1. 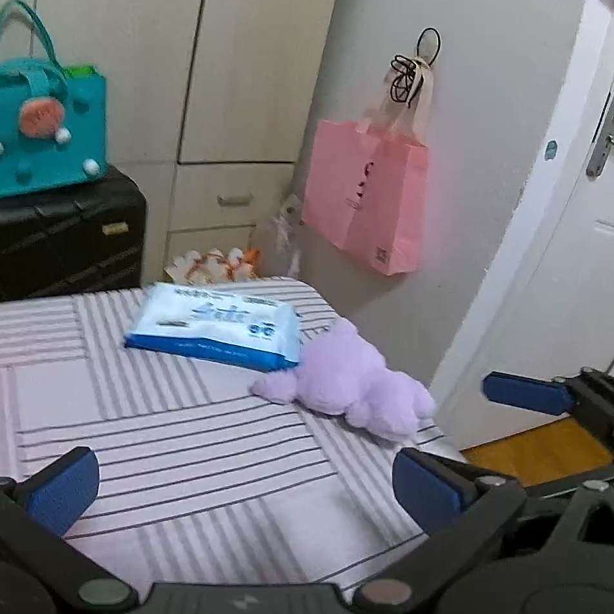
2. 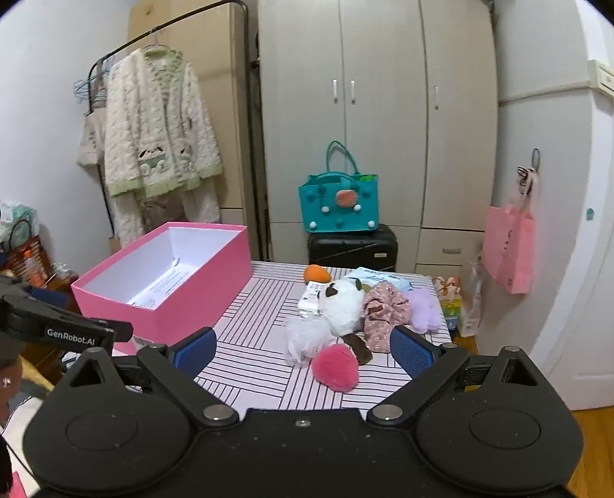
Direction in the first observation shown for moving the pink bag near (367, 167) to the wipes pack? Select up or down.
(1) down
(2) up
(1) down
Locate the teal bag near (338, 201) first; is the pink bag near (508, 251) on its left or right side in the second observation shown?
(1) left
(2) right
(2) right
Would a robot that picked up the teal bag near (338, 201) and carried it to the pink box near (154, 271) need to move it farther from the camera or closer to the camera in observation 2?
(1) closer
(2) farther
(1) closer
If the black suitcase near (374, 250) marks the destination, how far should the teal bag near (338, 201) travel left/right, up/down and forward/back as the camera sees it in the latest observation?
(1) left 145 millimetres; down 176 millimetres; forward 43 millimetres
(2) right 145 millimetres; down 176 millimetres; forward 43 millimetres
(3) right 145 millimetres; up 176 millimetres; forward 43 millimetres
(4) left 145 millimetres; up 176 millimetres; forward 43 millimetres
(2) right 145 millimetres; down 176 millimetres; forward 43 millimetres
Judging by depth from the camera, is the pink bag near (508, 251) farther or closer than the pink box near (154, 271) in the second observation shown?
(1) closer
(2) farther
(2) farther
